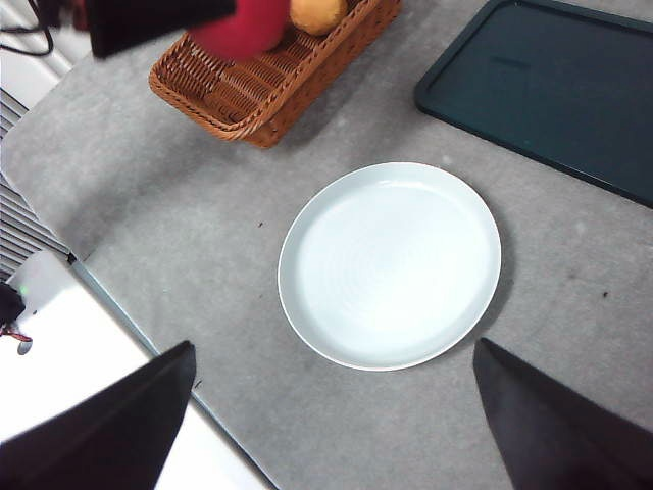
<question>I need to know whether the white plate near <317, 307> is narrow enough for fingers that open to 20 inches. Is it? Write 1 for yes and 0 for no.</question>
<answer>1</answer>
<question>Is the tomato near <246, 25> down or up from the white plate near <317, 307> as it appears in the image?</question>
<answer>Up</answer>
